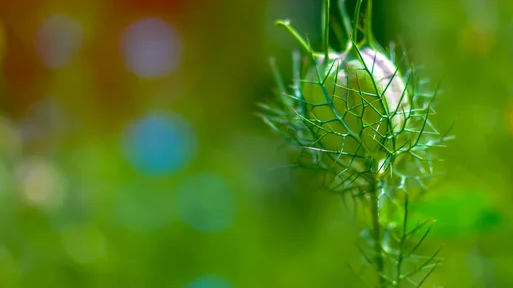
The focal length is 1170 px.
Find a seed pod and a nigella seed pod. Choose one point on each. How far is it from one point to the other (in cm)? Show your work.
Seed pod: at (355, 103), depth ≈ 25.4 cm
Nigella seed pod: at (364, 134), depth ≈ 25.3 cm
Gap in the image plane ≈ 0.7 cm
Depth gap = 25.4 - 25.3 = 0.1 cm
Total distance = sqrt(gap in the image plane^2 + depth gap^2) = sqrt(0.7^2 + 0.1^2) = 0.7 cm
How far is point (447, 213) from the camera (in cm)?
29.9
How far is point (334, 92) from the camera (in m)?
0.251
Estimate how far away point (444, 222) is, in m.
0.299
